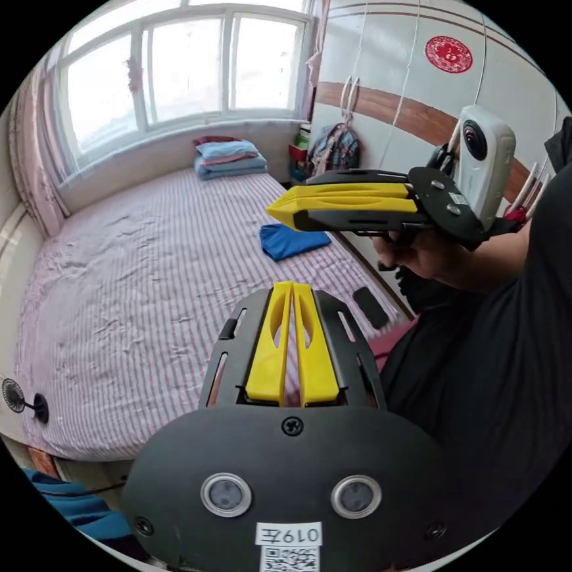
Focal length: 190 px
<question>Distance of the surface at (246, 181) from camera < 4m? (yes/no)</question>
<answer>Yes</answer>
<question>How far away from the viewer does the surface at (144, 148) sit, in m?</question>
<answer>1.38m</answer>
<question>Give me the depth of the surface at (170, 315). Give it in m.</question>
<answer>0.84m</answer>
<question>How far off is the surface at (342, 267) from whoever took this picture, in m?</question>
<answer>1.10m</answer>
